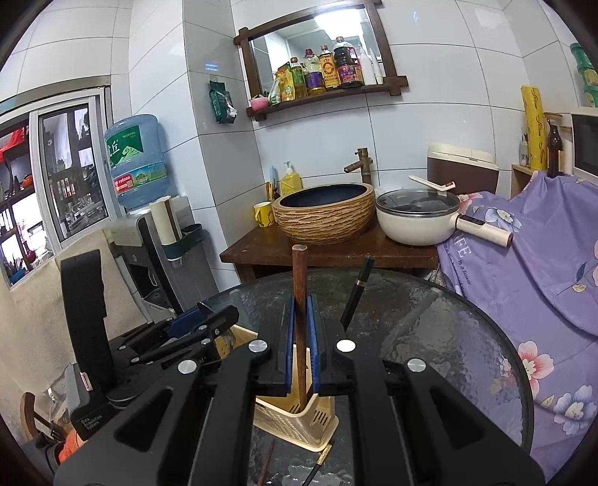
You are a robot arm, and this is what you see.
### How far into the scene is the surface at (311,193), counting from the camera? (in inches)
~39.6 inches

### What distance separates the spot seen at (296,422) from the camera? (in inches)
~5.9 inches

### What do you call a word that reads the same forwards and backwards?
A palindrome

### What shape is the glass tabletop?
Round

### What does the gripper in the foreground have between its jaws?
It has an upright brown wooden stick between its jaws.

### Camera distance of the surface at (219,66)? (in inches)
~32.1 inches

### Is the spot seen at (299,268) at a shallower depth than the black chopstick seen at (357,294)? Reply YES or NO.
YES

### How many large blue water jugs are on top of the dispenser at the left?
There is one large blue water jug on the dispenser.

